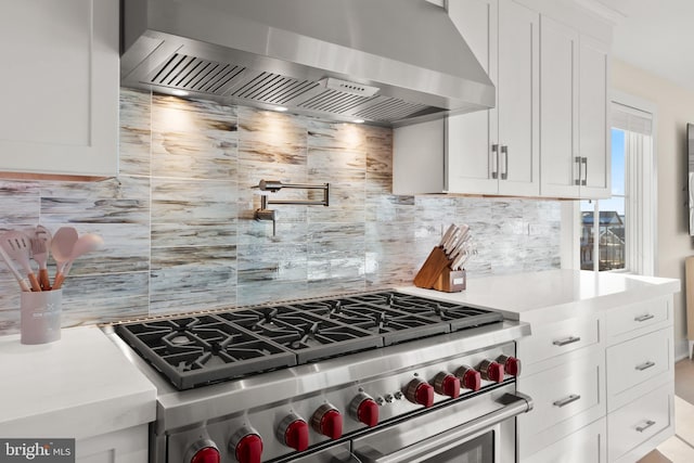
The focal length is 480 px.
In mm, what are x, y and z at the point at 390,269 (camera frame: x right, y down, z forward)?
(210, 182, 2299)

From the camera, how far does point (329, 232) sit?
2.09 metres

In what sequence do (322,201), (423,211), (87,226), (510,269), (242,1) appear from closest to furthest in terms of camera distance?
(242,1) < (87,226) < (322,201) < (423,211) < (510,269)

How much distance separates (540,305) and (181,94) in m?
1.56

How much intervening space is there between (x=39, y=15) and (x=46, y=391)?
33.5 inches

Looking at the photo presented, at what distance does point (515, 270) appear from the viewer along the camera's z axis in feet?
9.48

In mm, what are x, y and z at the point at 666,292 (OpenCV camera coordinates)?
(1720, 327, 2584)

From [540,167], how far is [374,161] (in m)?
0.85

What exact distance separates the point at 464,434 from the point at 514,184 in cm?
125

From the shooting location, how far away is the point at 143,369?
1.15 m

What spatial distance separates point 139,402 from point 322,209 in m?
1.23

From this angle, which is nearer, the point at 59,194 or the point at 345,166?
the point at 59,194

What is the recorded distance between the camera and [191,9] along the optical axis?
1160 mm

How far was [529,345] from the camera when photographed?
5.93 ft

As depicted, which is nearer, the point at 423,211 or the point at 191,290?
the point at 191,290

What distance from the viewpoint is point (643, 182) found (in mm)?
4203

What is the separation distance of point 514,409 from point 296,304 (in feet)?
2.82

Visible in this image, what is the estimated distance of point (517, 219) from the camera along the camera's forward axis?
290 centimetres

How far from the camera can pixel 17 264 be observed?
144 centimetres

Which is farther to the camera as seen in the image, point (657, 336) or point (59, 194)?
point (657, 336)

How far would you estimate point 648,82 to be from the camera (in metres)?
4.14

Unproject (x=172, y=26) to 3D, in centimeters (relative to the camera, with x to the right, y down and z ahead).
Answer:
(-41, -49, 114)

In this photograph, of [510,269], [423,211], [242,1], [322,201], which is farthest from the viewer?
[510,269]
